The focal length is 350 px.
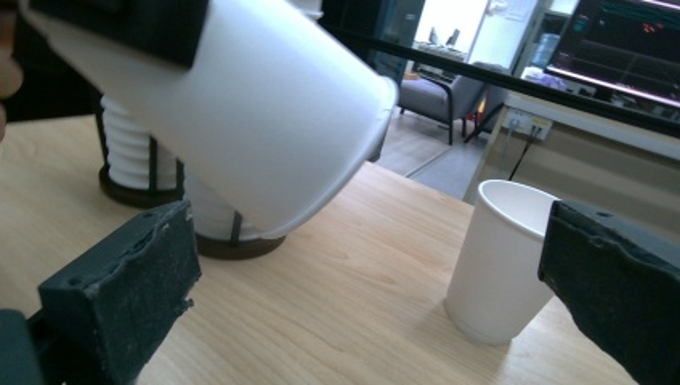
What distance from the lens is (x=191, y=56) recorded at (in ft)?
0.34

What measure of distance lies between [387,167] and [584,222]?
238.5 cm

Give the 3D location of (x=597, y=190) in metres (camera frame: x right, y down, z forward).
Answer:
(1.037, -0.009, 1.385)

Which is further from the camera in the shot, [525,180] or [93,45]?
[525,180]

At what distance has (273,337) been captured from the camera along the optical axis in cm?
23.4

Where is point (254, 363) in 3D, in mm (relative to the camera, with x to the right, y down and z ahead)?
(-52, 106, 214)

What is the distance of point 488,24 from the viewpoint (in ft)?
14.65

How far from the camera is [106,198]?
328 millimetres

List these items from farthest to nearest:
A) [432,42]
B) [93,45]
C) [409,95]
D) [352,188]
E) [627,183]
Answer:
[432,42] > [409,95] > [627,183] > [352,188] > [93,45]

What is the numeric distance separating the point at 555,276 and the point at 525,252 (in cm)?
15.9

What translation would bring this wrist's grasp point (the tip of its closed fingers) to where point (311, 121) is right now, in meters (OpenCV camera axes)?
(-0.018, -0.030, 0.002)

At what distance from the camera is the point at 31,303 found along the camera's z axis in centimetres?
21.5

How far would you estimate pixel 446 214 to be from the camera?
0.47m

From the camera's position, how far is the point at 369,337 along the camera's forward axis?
252 millimetres

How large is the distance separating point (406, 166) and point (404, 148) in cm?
40.4

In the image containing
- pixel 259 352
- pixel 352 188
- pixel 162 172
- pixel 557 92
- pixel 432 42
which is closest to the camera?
pixel 259 352

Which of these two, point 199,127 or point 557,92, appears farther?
point 557,92

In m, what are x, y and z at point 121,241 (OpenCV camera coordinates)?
(-0.040, 0.009, 0.064)

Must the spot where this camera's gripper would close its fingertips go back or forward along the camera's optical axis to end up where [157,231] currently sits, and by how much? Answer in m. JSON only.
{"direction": "back", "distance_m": 0.044}

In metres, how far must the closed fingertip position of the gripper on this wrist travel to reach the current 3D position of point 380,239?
0.27

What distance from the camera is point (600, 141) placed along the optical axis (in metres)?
1.33

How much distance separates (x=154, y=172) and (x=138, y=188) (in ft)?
0.09

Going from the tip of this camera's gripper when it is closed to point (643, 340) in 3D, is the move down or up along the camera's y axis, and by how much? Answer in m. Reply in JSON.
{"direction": "down", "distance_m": 0.020}

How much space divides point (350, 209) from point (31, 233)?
29.3cm

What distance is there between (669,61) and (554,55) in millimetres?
420

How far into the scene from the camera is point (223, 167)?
121 mm

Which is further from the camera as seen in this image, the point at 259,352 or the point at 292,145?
the point at 259,352
